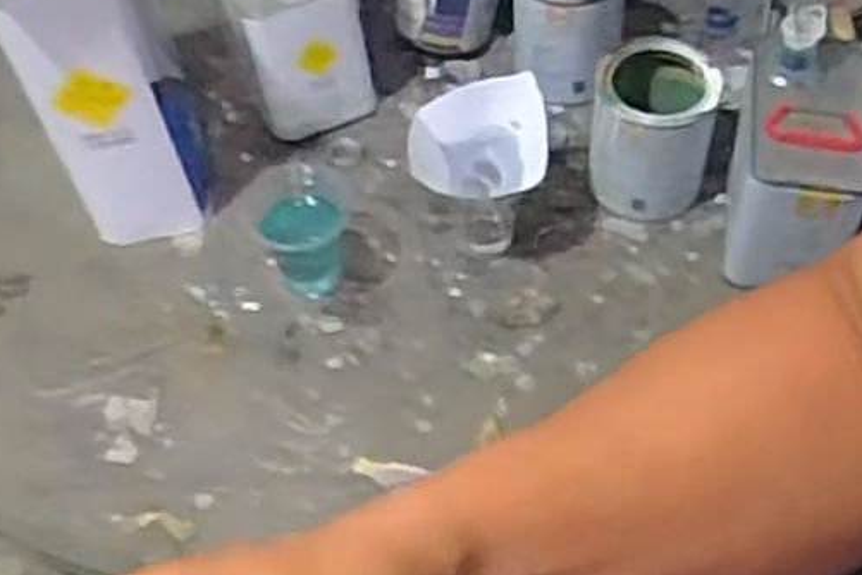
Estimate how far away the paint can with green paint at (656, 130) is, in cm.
109.2
